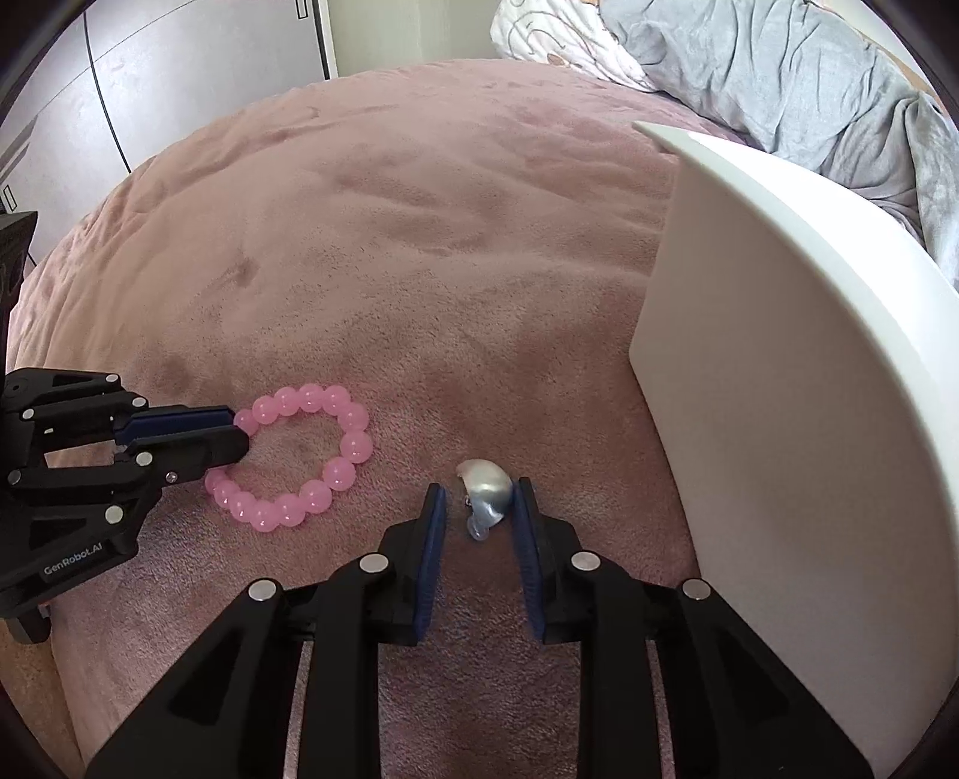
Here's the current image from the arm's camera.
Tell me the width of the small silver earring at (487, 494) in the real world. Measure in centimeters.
Approximately 1.5 cm.

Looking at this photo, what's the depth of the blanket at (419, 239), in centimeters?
Looks like 19.5 cm.

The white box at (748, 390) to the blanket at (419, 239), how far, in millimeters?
182 mm

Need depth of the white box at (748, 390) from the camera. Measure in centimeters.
Somewhere near 7.1 cm.

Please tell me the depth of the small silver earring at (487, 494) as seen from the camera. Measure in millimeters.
112 mm.

